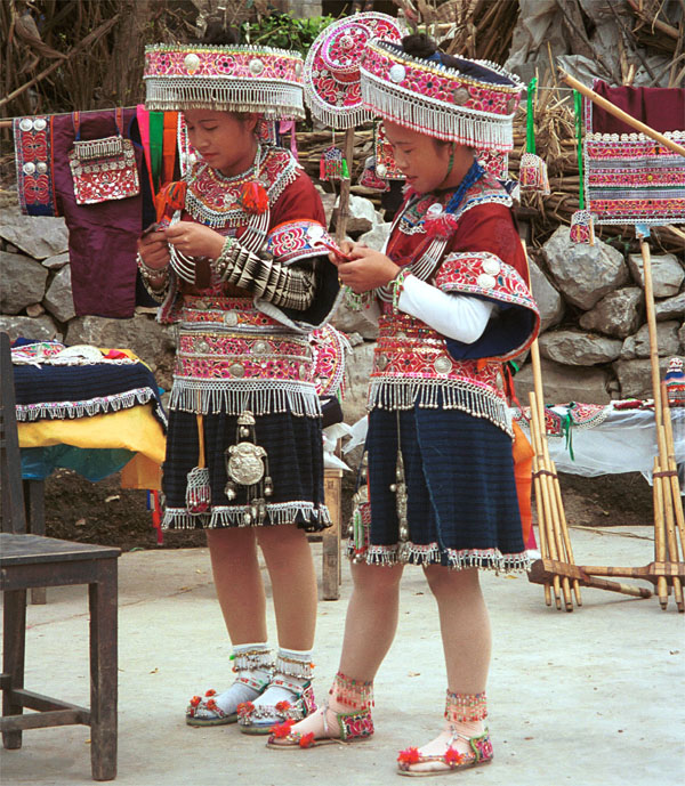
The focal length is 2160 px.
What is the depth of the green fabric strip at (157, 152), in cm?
792.2
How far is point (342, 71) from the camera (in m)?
5.676
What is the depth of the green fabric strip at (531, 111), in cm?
801.6
